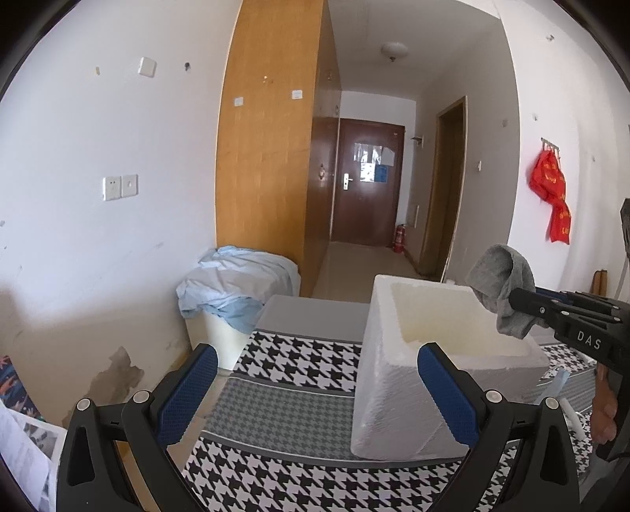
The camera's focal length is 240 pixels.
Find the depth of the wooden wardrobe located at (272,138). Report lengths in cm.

Roughly 123 centimeters.

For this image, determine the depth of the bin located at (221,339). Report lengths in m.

It's 1.15 meters away.

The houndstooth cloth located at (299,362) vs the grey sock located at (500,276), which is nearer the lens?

The grey sock, it seems.

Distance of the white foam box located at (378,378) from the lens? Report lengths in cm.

Maybe 17 centimeters.

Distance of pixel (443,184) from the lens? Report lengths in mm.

I'd estimate 2411 millimeters.

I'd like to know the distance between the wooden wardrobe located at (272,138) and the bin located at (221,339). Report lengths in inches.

My estimate is 45 inches.

